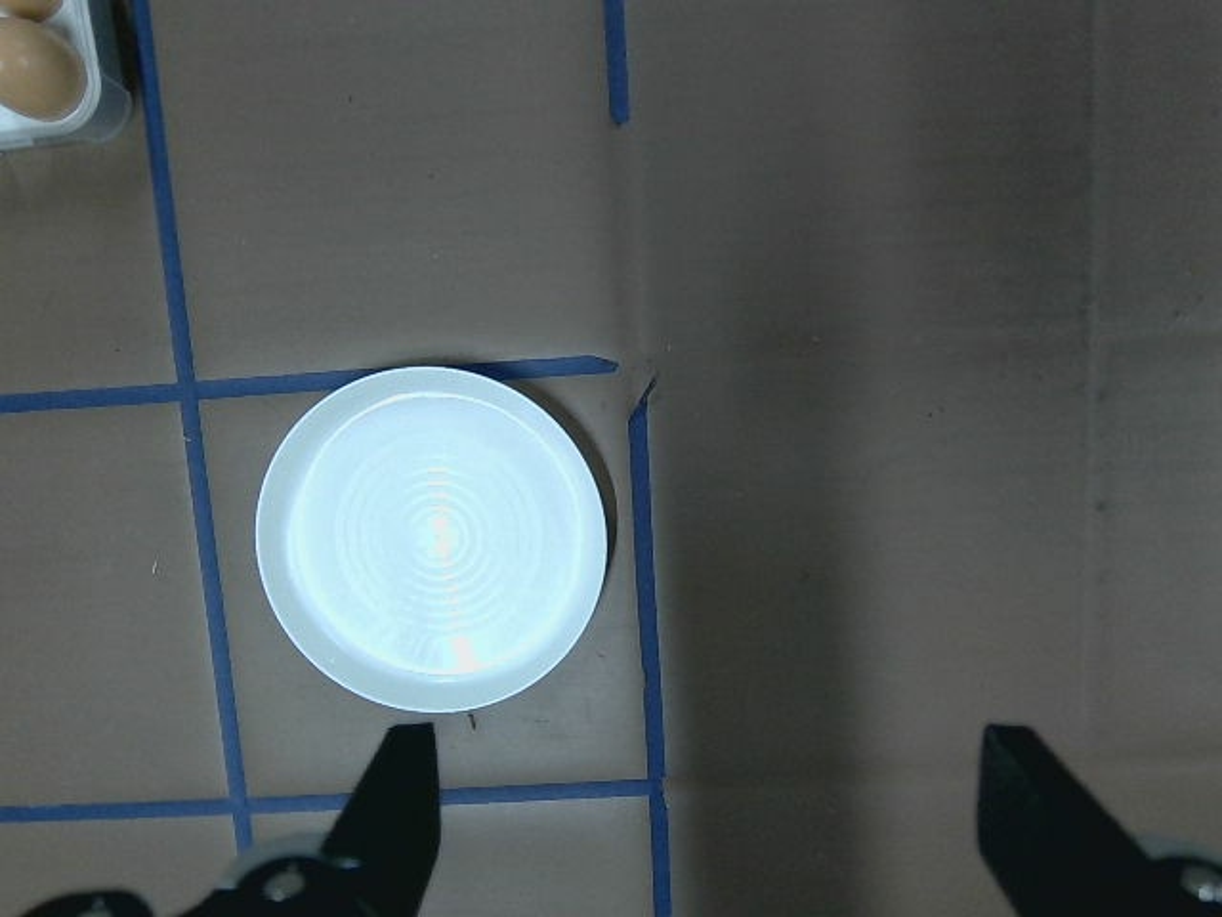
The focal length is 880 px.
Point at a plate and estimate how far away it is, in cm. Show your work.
Location: (434, 541)
Edge pixels: (306, 413), (556, 663)
Apparent size = √((556 − 306)² + (663 − 413)²) = 354 px
Physical size ≈ 18.7 cm
Distance = focal length × physical size ÷ apparent size = 880 × 18.7 ÷ 354 = 46.5 cm
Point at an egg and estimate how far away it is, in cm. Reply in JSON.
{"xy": [39, 65], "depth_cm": 40.6}
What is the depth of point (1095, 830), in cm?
10.8
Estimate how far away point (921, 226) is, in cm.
44.9
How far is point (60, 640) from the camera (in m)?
0.497
